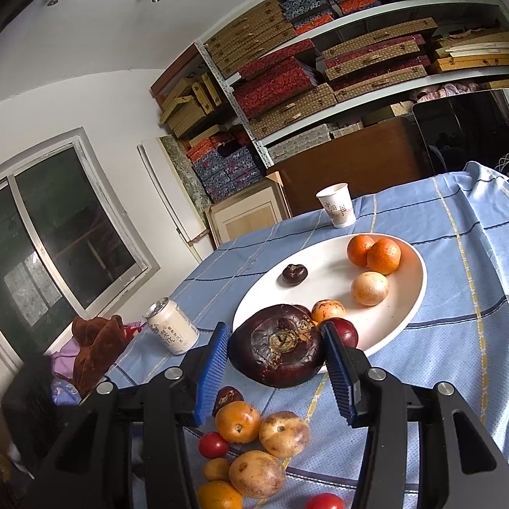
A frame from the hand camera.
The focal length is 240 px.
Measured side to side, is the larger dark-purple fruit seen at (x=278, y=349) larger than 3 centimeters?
Yep.
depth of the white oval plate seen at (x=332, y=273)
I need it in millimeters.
The white oval plate seen at (x=332, y=273) sits 369 millimeters from the camera.
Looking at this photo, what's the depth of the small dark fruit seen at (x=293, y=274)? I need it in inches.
The small dark fruit seen at (x=293, y=274) lies at roughly 14.8 inches from the camera.
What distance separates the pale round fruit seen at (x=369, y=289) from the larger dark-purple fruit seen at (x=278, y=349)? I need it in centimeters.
The distance from the pale round fruit seen at (x=369, y=289) to the larger dark-purple fruit seen at (x=278, y=349) is 18.3 centimeters.
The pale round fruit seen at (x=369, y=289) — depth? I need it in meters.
In this image, the depth of the pale round fruit seen at (x=369, y=289) is roughly 0.257 meters.
